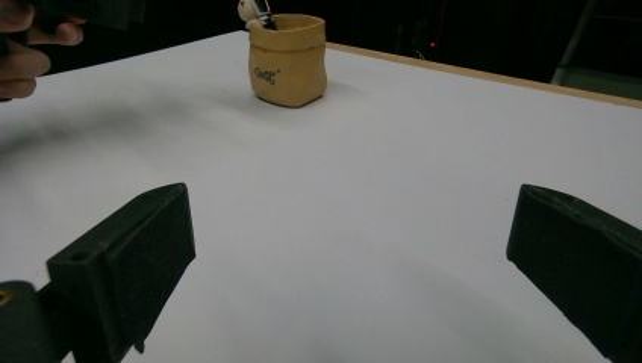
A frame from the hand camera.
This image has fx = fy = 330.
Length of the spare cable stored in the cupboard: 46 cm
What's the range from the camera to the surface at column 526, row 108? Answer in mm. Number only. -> 332
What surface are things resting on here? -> A white tabletop
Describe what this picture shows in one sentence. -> Two dark gripper jaws reach over a white surface, with a tan pot-like container holding a small item near the far edge and part of a hand at the upper left.
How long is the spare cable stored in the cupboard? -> The spare cable is 46 cm long.
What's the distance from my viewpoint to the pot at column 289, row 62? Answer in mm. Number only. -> 315
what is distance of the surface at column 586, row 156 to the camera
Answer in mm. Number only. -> 256
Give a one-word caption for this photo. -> Container
